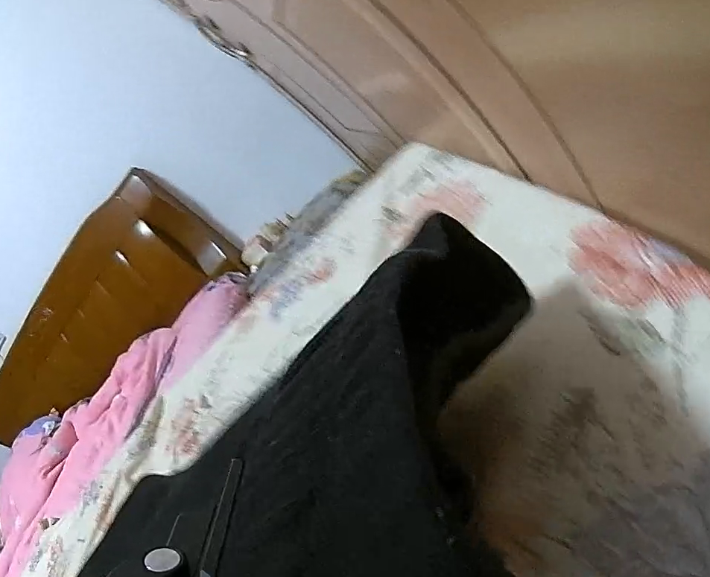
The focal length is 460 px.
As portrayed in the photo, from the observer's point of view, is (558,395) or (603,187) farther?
(603,187)

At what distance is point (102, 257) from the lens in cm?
175.3

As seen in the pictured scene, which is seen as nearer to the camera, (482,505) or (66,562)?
(482,505)

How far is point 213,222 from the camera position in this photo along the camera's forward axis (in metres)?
1.898

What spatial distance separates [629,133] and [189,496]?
1.162 feet

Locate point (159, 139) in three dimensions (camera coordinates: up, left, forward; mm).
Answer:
(648, 788, 1723)

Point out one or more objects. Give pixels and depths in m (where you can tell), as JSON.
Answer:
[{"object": "pants", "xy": [342, 464]}, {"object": "sheet", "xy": [670, 389], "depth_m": 0.134}]

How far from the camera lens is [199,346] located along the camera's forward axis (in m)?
1.285

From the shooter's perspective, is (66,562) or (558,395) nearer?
(558,395)

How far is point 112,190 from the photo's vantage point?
1756mm

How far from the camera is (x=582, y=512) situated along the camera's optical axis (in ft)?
0.422

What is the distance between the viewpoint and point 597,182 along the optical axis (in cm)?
21.8

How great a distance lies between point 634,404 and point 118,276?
1962 mm

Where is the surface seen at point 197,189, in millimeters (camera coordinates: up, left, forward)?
(435, 651, 1833)

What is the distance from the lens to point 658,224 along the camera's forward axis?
0.608ft

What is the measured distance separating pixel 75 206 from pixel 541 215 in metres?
2.020

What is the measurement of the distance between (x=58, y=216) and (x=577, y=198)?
2.095m

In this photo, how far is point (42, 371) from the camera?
1852 millimetres
